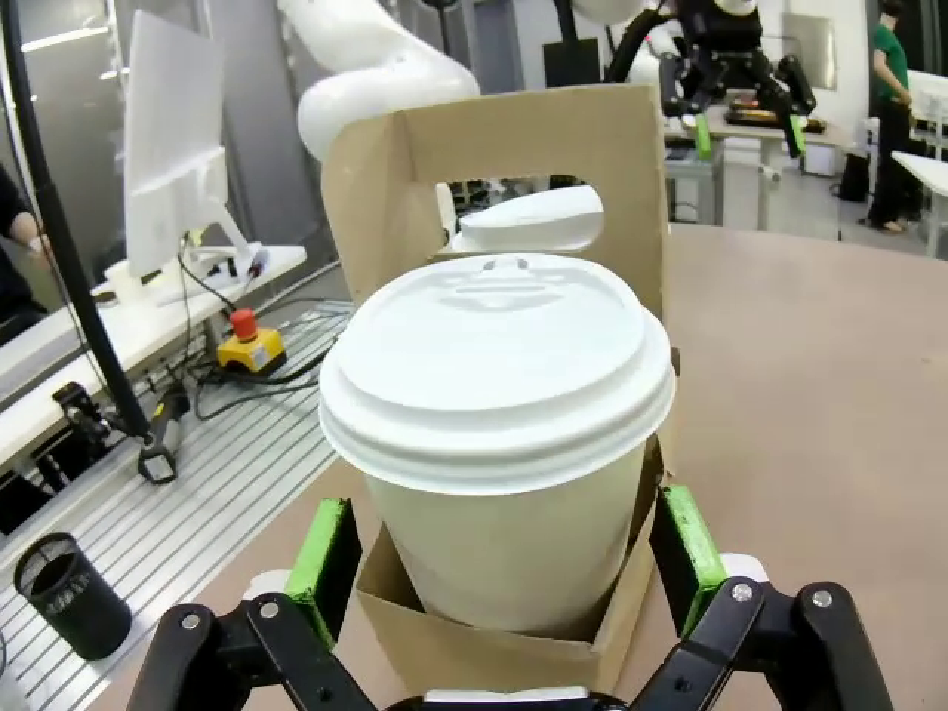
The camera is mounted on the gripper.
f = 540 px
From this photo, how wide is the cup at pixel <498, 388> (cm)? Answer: Close to 7.9cm.
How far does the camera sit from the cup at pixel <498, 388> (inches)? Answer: Roughly 4.0in.
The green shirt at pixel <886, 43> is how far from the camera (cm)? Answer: Roughly 241.3cm.
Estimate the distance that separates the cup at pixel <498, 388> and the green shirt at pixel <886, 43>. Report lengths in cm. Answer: Roughly 429.8cm.
